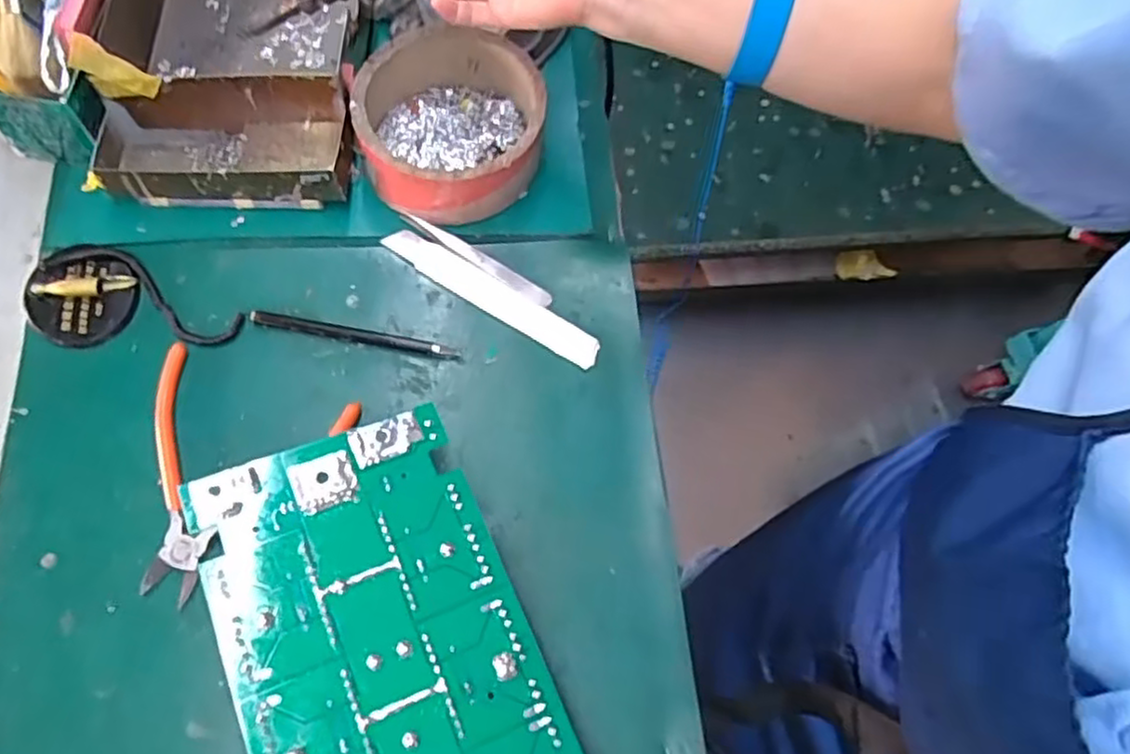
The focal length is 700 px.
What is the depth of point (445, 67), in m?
0.44
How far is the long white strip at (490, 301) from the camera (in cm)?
45.8
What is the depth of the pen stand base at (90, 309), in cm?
45.3
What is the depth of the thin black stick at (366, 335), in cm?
44.9
